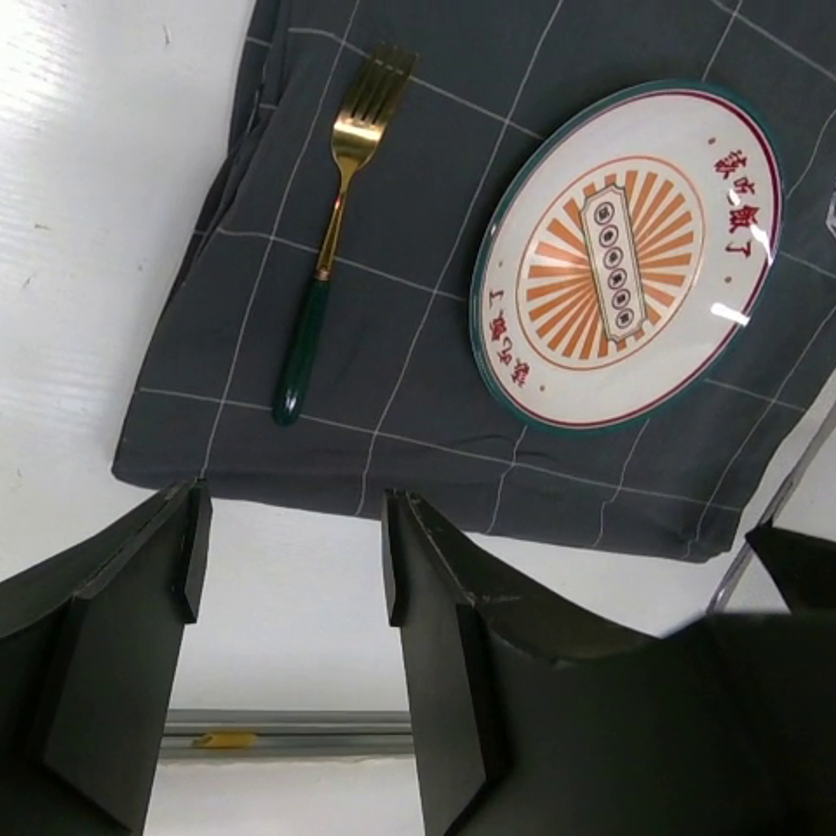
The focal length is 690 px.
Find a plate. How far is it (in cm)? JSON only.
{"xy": [626, 256], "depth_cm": 39.2}
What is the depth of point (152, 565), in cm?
11.5
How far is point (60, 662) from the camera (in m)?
0.076
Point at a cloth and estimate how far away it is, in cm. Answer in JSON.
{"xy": [401, 413], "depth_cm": 40.0}
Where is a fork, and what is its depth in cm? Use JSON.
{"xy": [371, 103], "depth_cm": 30.9}
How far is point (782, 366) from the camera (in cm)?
47.3
